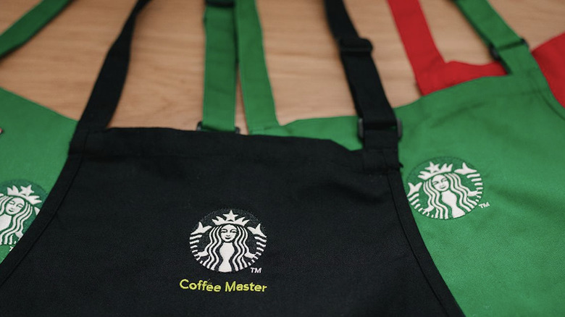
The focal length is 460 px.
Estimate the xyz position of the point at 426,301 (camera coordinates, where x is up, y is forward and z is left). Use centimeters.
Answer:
(-17, 53, -17)

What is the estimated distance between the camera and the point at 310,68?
0.80m

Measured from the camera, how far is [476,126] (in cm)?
68

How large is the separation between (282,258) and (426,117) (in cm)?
31

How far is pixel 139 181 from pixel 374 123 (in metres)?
0.34

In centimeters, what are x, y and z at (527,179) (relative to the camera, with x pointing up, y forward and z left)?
(-3, 62, -33)

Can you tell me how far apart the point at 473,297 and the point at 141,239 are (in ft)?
1.33

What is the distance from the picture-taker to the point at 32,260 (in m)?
0.55

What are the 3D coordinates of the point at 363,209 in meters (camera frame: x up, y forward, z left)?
(-0.07, 0.61, -0.11)

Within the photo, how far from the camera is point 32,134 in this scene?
0.67 m

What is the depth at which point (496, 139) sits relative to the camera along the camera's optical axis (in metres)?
0.67

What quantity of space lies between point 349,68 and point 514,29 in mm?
333

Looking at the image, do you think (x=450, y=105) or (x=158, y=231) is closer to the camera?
(x=158, y=231)

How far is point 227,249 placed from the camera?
57 centimetres

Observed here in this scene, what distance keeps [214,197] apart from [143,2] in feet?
1.43

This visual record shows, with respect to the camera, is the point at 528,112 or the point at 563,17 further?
the point at 563,17

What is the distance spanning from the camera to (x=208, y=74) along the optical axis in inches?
29.8

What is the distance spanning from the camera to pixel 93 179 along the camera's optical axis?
24.3 inches

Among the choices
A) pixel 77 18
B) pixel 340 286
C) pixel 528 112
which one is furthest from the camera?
pixel 77 18

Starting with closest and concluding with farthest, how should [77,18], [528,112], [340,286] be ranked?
[340,286], [528,112], [77,18]

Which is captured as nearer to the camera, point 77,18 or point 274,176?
point 274,176

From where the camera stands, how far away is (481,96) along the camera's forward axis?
699mm

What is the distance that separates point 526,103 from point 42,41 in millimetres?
798
